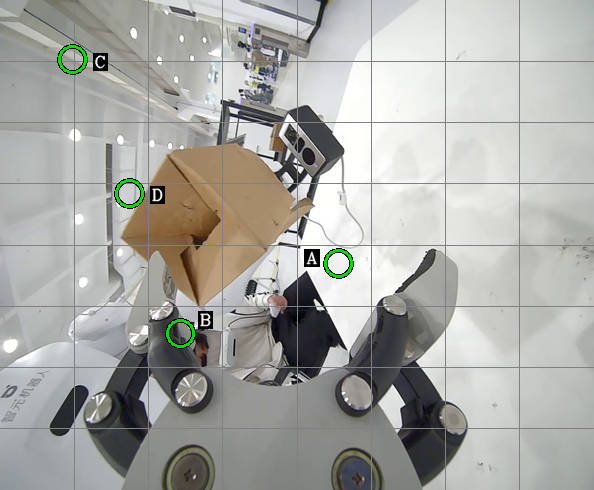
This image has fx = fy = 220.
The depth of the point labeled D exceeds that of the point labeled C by 1.59 meters.
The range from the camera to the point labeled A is 0.50 meters.
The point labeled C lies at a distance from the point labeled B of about 4.81 meters.
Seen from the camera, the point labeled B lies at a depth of 0.08 meters.
